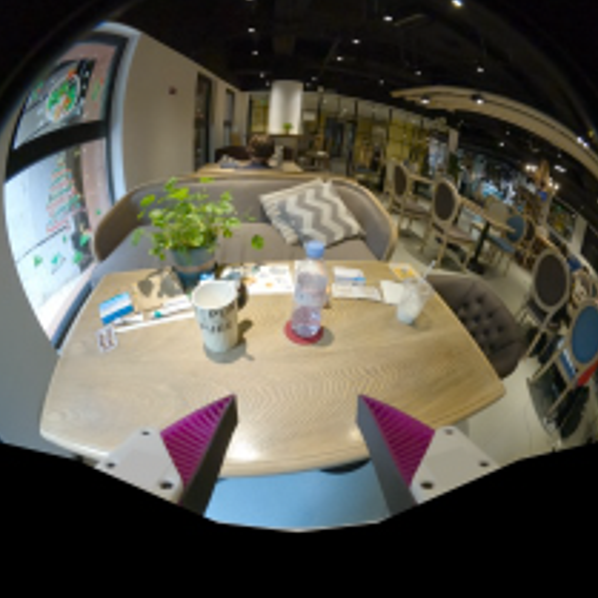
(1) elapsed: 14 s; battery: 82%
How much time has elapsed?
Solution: 14 seconds
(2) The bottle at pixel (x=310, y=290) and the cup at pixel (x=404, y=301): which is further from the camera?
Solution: cup
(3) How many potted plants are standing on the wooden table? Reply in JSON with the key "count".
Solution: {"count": 1}
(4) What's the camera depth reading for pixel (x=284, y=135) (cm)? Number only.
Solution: 432
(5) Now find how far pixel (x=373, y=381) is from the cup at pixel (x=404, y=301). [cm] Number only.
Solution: 25
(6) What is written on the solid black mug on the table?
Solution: The mug on the table isn't black; it is white with dark lettering.
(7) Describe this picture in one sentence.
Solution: A two-jawed gripper faces a wooden café table holding several items, with a sofa behind it and more chairs and tables in the background.
